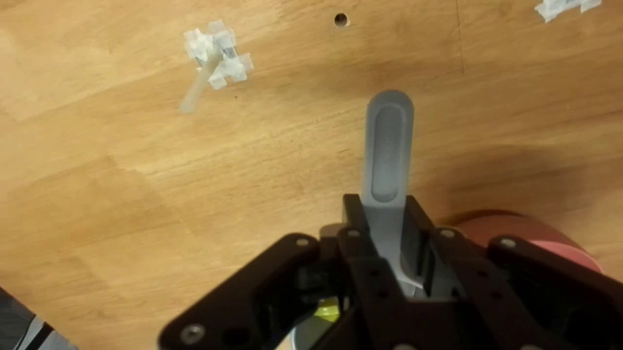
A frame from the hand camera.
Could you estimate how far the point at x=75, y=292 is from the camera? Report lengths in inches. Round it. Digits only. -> 19
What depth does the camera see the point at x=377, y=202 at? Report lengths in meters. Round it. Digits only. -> 0.15
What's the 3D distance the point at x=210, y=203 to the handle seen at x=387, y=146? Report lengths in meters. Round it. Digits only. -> 0.27
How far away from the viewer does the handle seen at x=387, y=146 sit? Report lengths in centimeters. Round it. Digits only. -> 15
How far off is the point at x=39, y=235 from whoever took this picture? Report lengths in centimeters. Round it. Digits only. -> 41
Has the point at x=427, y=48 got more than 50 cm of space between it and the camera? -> nope
